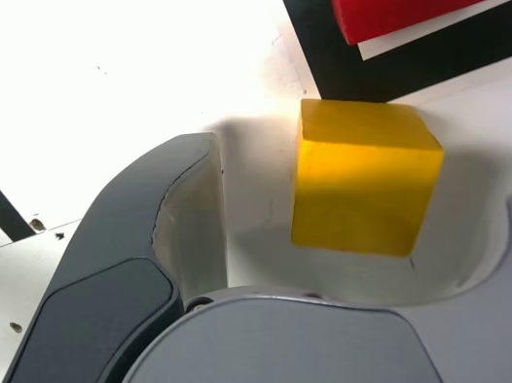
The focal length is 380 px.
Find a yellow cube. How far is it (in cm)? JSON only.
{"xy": [369, 158], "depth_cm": 11.0}
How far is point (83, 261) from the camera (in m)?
0.076
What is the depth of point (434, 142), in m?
0.110
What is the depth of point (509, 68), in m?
0.127
